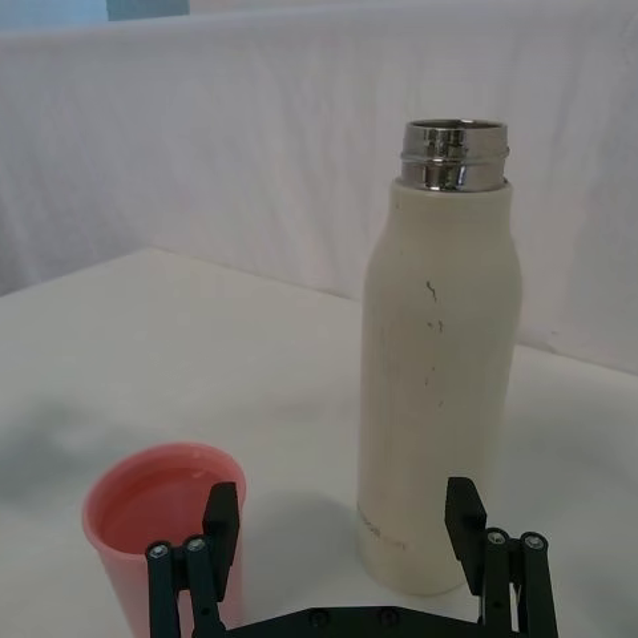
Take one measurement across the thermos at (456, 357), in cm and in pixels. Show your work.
Physical span: about 6.0 cm
Edges: (360, 351), (510, 361)
Span in the image = sqrt((510 - 360)^2 + (361 - 351)^2) = 150 px
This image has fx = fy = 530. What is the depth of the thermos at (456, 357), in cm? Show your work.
Distance from the camera = focal length * physical span / span in the image = 530 * 6.0 / 150 = 21.2 cm
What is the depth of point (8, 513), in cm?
33.6
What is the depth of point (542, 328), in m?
0.506
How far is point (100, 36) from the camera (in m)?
0.681
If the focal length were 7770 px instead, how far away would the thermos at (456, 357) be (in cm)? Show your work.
Distance from the camera = focal length * physical span / span in the image = 7770 * 6.0 / 150 = 310.8 cm
